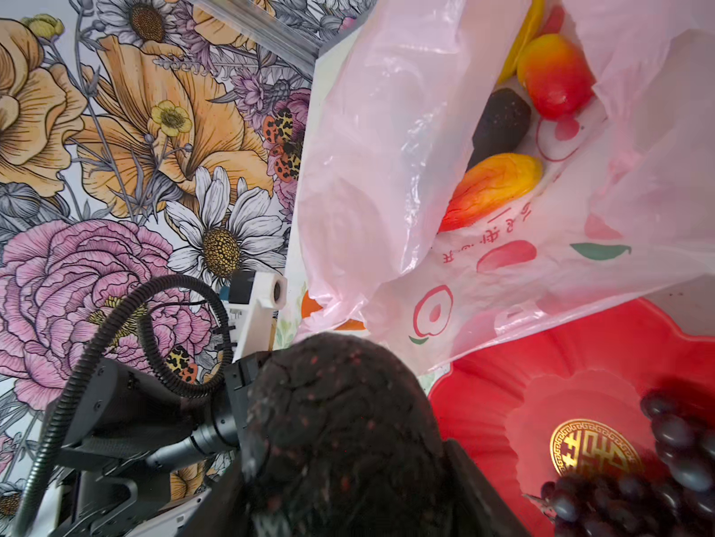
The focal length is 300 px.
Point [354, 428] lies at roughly 0.066 m from the camera.
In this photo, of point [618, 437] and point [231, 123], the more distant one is point [231, 123].
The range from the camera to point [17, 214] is 0.474 m.
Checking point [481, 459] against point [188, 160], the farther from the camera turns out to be point [188, 160].
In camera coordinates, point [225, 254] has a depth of 0.676 m.
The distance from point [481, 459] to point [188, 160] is 0.680 m.
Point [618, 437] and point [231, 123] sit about 0.753 m from each other.
